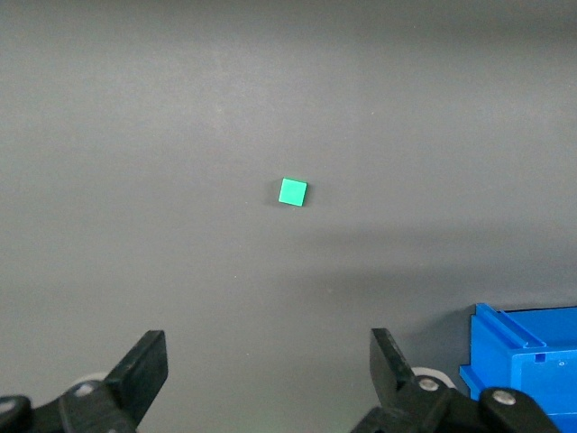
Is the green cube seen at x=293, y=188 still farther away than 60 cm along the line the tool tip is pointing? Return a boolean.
false
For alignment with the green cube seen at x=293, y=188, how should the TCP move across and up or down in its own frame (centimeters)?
right by 1.3 cm, then up by 7.7 cm
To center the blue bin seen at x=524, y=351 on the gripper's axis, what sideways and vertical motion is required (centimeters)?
right by 31.3 cm, then down by 13.3 cm
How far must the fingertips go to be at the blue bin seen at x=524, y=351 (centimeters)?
43.8 cm
